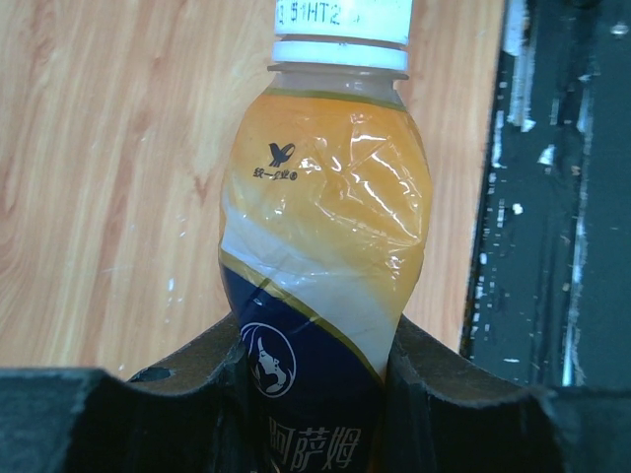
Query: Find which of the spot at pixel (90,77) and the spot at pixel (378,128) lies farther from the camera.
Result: The spot at pixel (90,77) sits farther back.
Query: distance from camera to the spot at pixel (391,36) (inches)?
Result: Its depth is about 3.3 in.
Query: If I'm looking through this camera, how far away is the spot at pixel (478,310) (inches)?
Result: 11.5 in or so.
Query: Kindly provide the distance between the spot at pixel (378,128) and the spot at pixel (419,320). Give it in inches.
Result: roughly 9.3 in
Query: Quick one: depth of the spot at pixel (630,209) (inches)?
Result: About 11.3 in.
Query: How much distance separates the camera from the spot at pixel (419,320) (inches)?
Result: The spot at pixel (419,320) sits about 11.6 in away.
